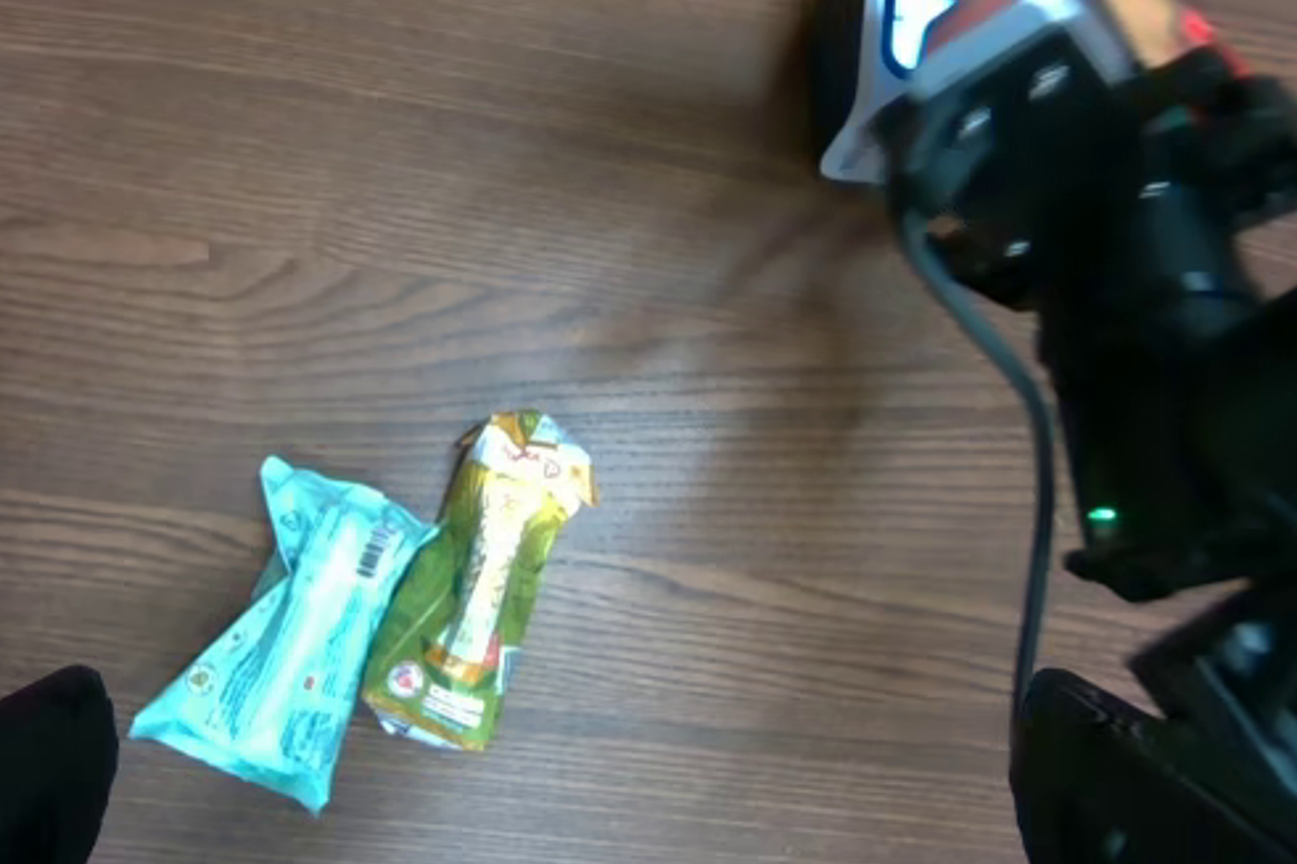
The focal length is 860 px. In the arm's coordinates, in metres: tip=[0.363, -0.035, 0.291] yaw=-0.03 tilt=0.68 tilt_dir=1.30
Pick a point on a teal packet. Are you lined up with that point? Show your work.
Teal packet: at (249, 714)
Spot straight below the gripper: (426, 624)
Gap right in the image ≈ -0.068 m
Gap up in the image ≈ -0.035 m
Image right, in the arm's axes = (cos(yaw), sin(yaw)) = (cos(-0.03), sin(-0.03)) = (1.000, -0.030)
Image up, in the arm's axes = (-sin(yaw), cos(yaw)) = (0.030, 1.000)
Move = gap right × image right + gap up × image up = -0.068 × (1.000, -0.030) + (-0.035) × (0.030, 1.000) = (-0.069, -0.033) m
New position = tip + move = (0.363, -0.035) + (-0.069, -0.033) = (0.294, -0.068) m
Length of the move = √((-0.069)² + (-0.033)²) = 0.076 m
Lined up (within 0.02 m)? 0.076 ≥ 0.02, so no
